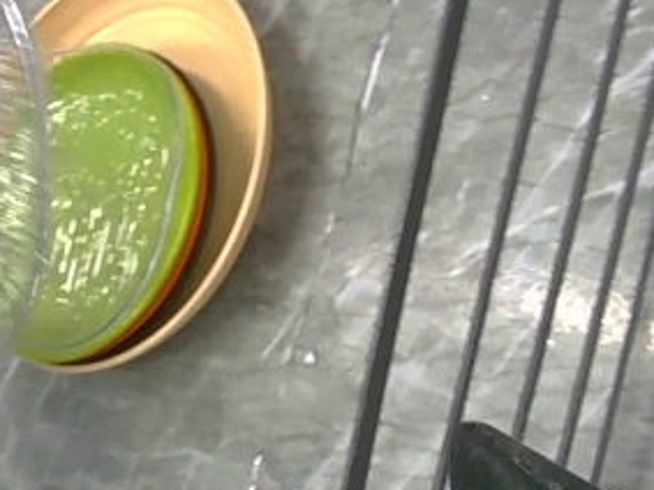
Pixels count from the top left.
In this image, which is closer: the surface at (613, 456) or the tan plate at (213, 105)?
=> the surface at (613, 456)
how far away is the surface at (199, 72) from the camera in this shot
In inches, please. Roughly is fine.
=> 16 inches
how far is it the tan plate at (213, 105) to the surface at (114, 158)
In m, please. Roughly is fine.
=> 0.05 meters
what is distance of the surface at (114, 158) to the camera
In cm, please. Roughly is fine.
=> 41 centimeters
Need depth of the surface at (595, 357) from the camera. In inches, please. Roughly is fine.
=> 12 inches
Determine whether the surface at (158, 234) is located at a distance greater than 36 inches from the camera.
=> no
